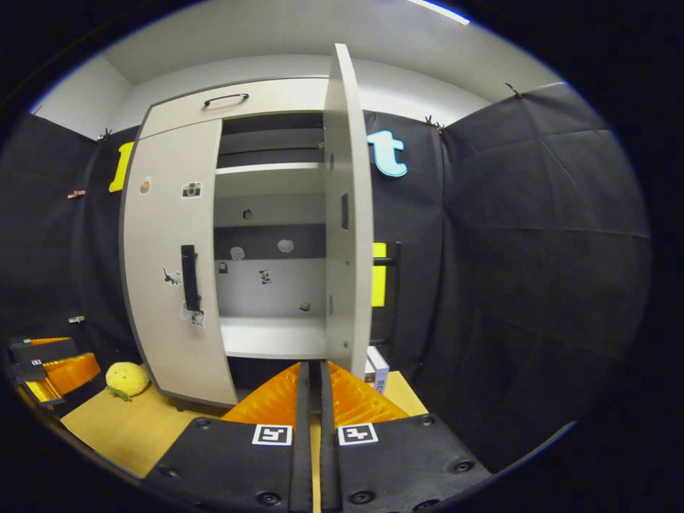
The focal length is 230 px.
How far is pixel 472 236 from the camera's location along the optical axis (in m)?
0.856

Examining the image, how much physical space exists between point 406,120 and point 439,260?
2.535ft

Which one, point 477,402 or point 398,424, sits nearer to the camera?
point 398,424

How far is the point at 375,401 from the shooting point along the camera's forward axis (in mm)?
87

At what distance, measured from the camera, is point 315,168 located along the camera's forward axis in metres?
0.448

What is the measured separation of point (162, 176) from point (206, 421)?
0.528 meters

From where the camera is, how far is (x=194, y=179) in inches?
14.17

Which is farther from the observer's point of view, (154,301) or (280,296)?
(280,296)

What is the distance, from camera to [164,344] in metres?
0.369

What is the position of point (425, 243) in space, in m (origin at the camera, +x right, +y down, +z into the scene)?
(0.359, -0.065, 0.939)

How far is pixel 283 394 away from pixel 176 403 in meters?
0.753

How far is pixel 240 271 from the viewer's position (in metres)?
0.660

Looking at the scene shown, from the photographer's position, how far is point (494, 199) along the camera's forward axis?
73.4cm

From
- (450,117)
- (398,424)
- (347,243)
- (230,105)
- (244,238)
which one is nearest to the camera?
(398,424)

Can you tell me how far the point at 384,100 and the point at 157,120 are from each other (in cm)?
103.9

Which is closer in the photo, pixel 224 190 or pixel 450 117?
pixel 224 190

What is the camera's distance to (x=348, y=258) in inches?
8.22

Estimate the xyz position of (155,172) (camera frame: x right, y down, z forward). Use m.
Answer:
(-0.403, -0.221, 0.347)

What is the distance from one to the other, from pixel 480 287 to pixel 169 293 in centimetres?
102.9

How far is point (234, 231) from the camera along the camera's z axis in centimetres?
64.8

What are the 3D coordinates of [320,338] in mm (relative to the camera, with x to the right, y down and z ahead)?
(-50, 230, 532)

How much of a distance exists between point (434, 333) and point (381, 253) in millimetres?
548

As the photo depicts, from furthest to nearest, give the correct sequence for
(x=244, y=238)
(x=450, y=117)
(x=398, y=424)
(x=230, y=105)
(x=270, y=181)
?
(x=450, y=117) → (x=244, y=238) → (x=270, y=181) → (x=230, y=105) → (x=398, y=424)
